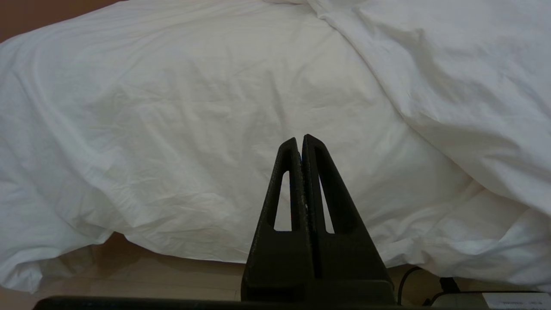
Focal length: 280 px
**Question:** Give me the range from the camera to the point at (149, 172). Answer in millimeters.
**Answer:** Approximately 489 mm.

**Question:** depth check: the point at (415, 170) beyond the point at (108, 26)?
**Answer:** No.

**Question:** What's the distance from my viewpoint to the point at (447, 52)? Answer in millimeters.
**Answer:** Approximately 372 mm.

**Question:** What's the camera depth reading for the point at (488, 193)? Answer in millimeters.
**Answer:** Approximately 391 mm.

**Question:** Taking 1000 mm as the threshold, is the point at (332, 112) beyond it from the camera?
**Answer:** No.

